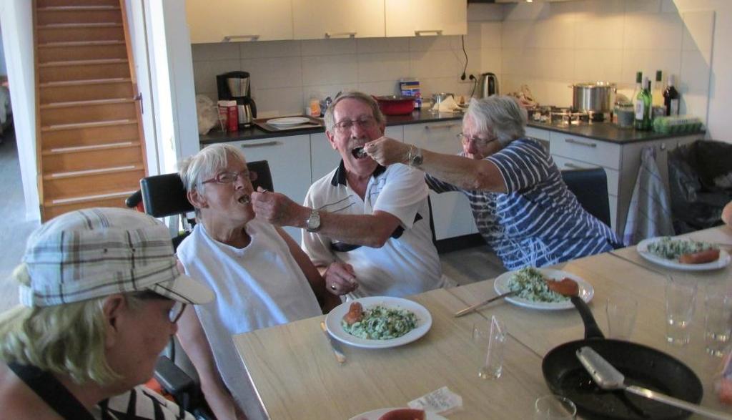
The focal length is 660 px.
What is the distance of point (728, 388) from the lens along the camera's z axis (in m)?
1.31

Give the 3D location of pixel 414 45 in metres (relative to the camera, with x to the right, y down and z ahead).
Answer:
(0.36, -1.21, 4.87)

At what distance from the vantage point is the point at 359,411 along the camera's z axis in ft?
4.33

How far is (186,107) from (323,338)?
89.6 inches

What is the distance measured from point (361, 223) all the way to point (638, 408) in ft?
3.43

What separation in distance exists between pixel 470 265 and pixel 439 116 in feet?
3.29

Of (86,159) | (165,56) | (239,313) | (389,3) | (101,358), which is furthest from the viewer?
(86,159)

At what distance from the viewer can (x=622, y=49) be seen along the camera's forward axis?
4.16 meters

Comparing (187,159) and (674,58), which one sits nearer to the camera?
(187,159)

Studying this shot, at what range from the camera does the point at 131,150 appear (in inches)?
237

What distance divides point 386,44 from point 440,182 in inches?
100

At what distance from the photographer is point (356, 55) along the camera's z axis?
4.68 m

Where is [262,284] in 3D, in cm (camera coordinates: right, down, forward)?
(-31, 22, 198)

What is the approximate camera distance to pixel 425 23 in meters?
4.48

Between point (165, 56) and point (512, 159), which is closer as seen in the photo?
point (512, 159)

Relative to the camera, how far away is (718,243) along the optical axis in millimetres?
2244

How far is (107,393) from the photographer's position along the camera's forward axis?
1.09 metres

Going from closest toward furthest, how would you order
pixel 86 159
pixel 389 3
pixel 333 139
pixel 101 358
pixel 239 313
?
pixel 101 358 < pixel 239 313 < pixel 333 139 < pixel 389 3 < pixel 86 159

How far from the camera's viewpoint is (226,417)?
1783 millimetres

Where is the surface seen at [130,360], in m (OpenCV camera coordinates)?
(-0.38, 0.25, 1.07)

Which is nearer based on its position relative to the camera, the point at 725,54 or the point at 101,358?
the point at 101,358

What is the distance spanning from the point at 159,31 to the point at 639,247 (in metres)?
2.72

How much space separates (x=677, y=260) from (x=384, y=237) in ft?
3.01
